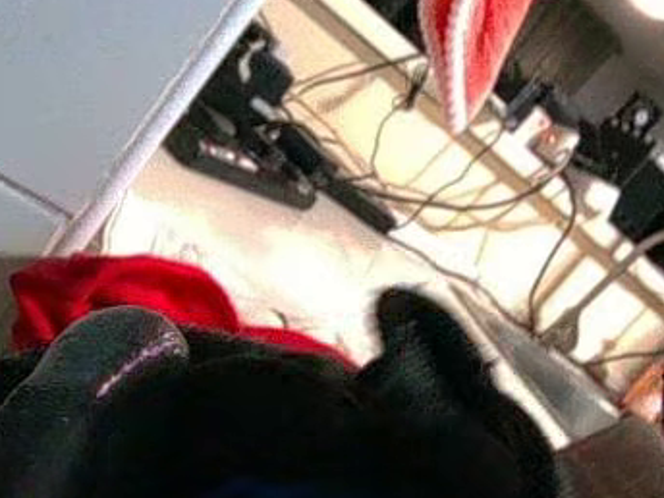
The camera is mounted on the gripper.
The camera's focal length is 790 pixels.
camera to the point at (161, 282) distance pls 315 millimetres
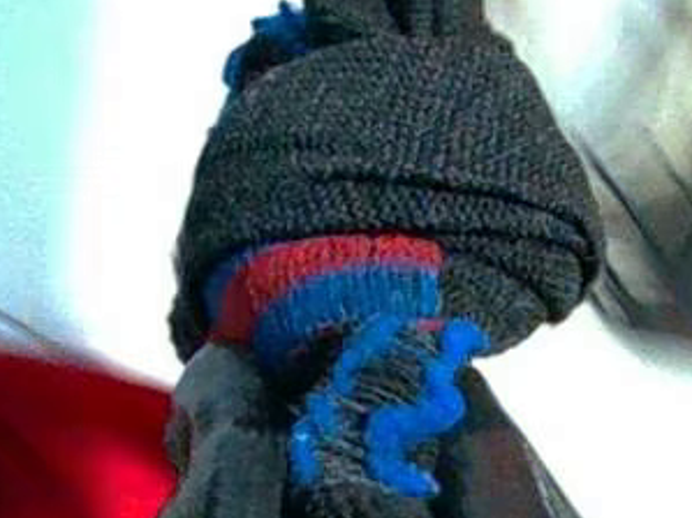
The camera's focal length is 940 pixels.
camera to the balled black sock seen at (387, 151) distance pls 85 millimetres
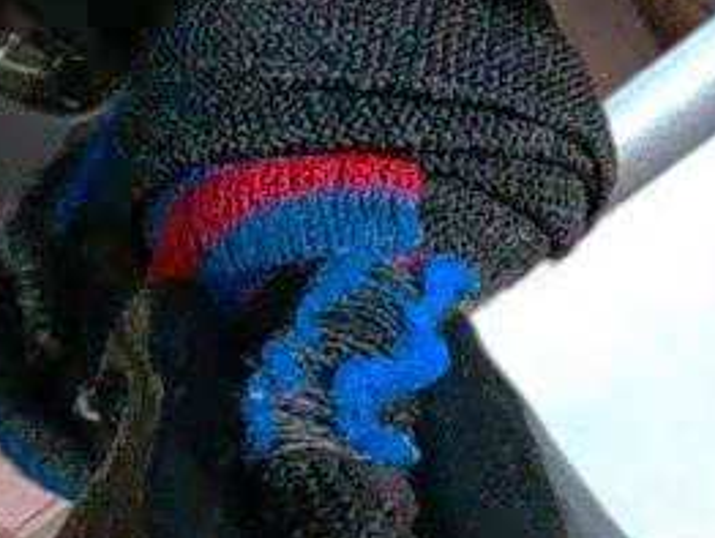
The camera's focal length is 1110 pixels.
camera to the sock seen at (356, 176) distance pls 79 millimetres
